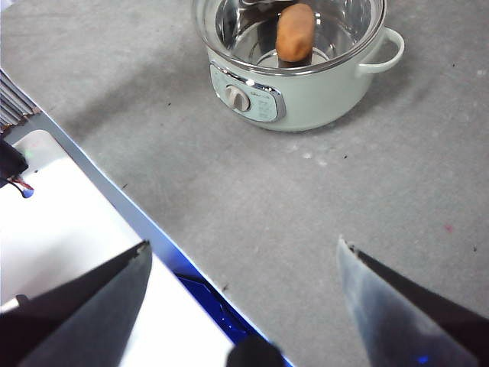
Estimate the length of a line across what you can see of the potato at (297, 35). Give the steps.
True size: about 5.1 cm
Edge pixels: (276, 34), (313, 37)
Size in pixels = sqrt((313 - 276)^2 + (37 - 34)^2) = 37 px
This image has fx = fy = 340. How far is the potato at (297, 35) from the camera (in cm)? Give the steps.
Depth = focal length * true size / size in pixels = 340 * 5.1 / 37 = 46.9 cm
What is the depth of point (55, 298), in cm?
8.4
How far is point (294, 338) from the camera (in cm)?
40.0
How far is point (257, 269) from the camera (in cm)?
44.0
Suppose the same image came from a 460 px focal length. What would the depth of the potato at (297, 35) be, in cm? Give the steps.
Depth = focal length * true size / size in pixels = 460 * 5.1 / 37 = 63.4 cm
